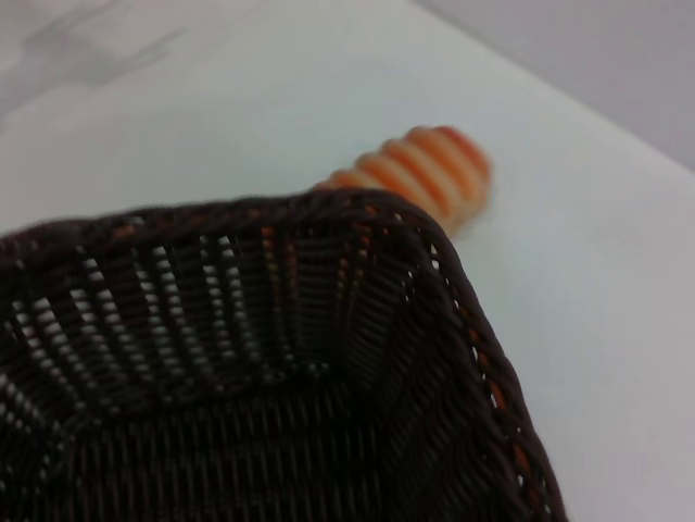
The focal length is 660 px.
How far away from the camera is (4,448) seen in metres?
0.26

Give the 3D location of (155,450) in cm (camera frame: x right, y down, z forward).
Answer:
(-8.3, 7.9, 27.7)

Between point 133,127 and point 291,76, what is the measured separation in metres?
0.11

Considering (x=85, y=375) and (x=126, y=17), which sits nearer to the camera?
(x=85, y=375)

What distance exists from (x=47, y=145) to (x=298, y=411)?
0.24 metres

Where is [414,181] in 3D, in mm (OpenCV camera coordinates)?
(30, -41, 329)

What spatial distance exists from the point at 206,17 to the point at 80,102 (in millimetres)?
122

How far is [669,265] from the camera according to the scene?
1.133 feet

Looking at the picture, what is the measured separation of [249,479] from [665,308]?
215 millimetres

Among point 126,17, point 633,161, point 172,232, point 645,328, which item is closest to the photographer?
point 172,232

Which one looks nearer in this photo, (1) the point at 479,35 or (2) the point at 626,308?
(2) the point at 626,308

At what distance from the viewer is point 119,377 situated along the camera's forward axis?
276mm

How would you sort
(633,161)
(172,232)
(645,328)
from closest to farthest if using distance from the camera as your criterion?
(172,232), (645,328), (633,161)

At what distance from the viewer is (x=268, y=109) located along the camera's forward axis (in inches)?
16.71

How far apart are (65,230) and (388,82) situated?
273 millimetres

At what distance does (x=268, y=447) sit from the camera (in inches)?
10.96

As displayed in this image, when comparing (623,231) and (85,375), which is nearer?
(85,375)

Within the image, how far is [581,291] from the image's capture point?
1.096 ft

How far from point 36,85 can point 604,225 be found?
366mm

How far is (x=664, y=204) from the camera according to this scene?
0.37m

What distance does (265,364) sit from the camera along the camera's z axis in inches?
11.58

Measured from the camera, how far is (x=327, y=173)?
1.272ft

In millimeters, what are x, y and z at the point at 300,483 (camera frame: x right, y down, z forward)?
(-22, 90, 269)
